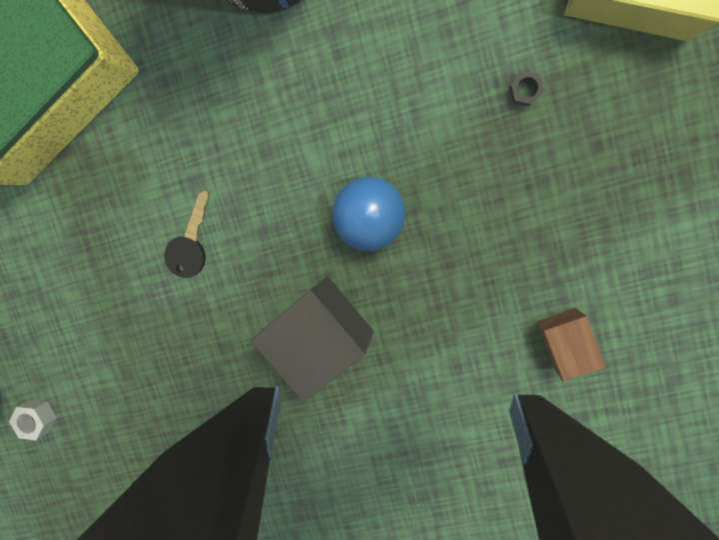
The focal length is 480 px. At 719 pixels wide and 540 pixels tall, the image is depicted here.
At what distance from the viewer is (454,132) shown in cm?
22.7

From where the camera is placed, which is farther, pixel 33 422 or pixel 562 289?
pixel 33 422

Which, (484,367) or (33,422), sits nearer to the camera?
(484,367)

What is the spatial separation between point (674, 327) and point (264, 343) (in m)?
0.19

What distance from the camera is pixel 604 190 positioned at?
221 mm

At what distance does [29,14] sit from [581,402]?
0.31m

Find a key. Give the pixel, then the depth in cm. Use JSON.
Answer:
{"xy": [189, 244], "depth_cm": 25.1}

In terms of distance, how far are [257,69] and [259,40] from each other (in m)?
0.01

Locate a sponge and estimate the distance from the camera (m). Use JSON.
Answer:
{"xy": [52, 80], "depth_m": 0.212}

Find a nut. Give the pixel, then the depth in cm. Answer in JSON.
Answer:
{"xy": [534, 81], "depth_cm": 21.4}

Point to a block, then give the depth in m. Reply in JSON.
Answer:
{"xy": [315, 339], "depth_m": 0.212}

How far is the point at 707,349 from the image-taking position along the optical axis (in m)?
0.23

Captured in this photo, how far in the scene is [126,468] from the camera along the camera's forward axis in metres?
0.28

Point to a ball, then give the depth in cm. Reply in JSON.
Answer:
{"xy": [368, 213], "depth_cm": 20.4}

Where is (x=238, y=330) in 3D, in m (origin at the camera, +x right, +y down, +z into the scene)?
(-0.066, 0.033, 0.258)

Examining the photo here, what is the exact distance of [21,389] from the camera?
0.28 m

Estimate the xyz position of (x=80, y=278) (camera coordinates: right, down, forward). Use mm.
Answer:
(-156, 5, 266)

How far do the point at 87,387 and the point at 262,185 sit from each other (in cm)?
15.8

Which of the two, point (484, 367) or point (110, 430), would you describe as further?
point (110, 430)

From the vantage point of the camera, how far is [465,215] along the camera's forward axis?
0.761ft

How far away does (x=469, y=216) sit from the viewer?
0.760 feet

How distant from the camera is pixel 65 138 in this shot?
247 mm
